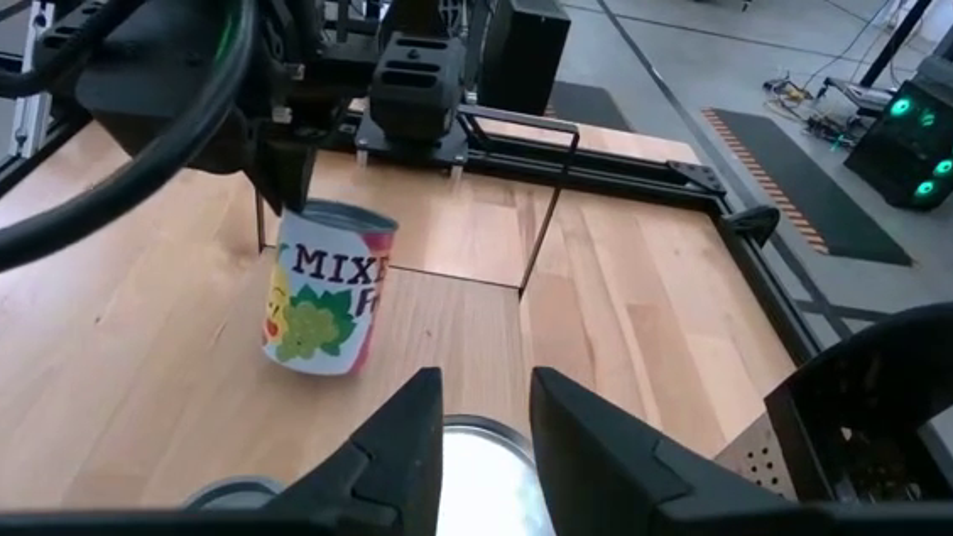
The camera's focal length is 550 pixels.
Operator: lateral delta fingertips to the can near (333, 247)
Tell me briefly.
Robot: Roughly 6.6 centimeters left for the can near (333, 247).
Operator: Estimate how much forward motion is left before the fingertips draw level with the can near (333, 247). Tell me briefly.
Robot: Approximately 17.8 centimeters.
